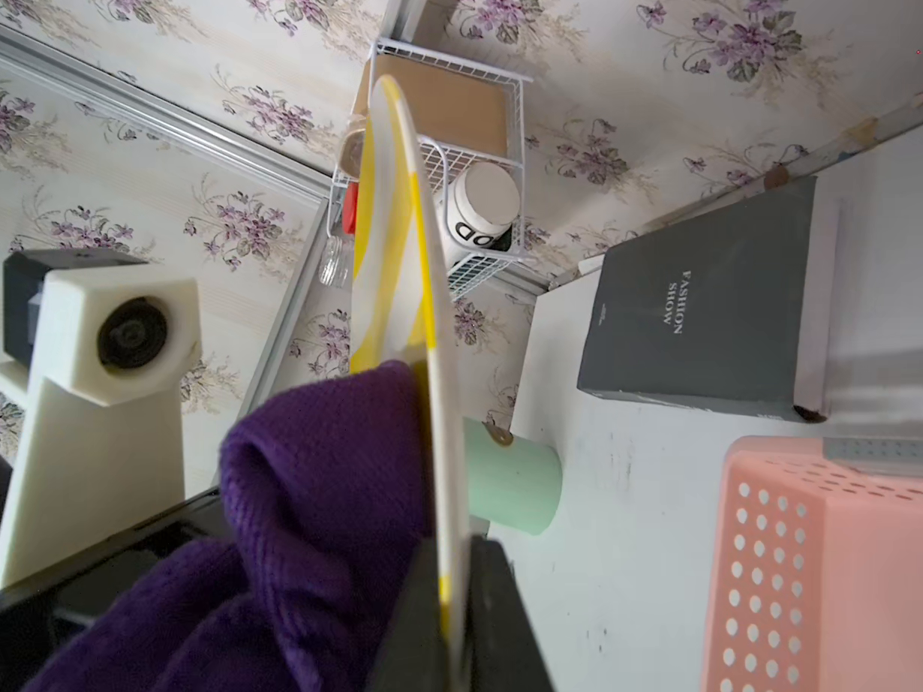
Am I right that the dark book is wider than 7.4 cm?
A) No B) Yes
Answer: B
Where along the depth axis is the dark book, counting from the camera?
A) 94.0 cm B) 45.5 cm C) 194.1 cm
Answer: B
